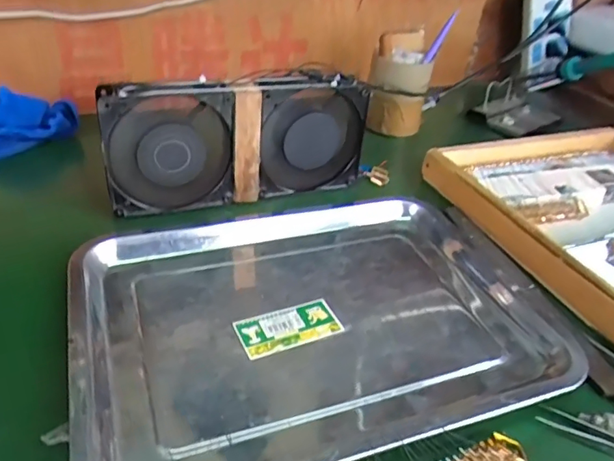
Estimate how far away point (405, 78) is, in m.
0.684
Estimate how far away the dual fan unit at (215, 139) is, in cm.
53.2
